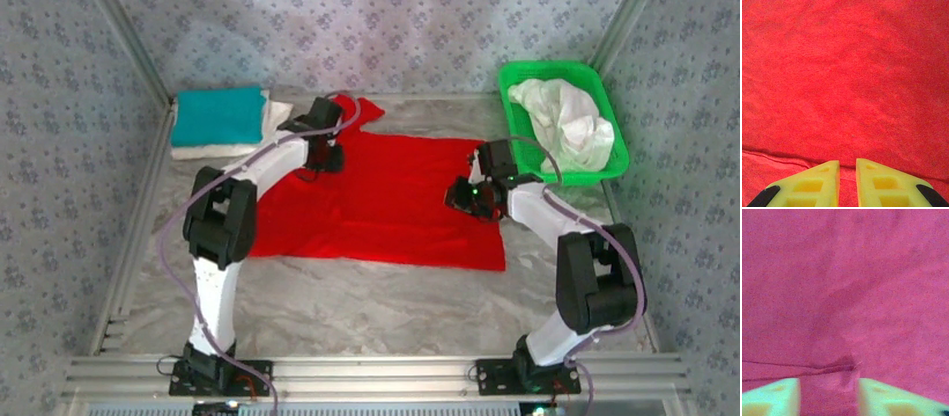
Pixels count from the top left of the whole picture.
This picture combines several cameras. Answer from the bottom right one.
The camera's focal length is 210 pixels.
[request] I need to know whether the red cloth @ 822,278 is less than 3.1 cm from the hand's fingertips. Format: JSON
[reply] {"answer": false}
